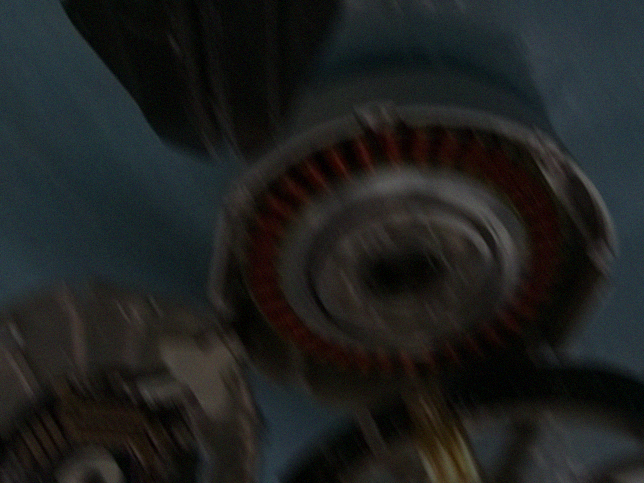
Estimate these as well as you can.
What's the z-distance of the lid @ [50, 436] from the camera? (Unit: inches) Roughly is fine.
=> 5
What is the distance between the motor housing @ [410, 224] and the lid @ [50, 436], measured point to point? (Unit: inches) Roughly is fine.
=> 4
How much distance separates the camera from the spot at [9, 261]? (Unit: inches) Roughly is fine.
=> 7
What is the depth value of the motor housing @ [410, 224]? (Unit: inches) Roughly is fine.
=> 5
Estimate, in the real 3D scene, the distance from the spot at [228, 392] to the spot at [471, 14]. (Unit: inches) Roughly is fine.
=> 4
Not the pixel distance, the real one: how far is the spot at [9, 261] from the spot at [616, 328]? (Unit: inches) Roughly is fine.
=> 8
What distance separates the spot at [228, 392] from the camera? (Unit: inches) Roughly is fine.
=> 6
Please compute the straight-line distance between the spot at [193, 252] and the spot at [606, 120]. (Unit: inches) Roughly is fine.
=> 5
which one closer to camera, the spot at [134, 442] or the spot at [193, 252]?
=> spot at [134, 442]
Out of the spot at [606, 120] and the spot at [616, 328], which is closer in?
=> spot at [606, 120]
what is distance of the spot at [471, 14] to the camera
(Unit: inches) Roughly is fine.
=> 5
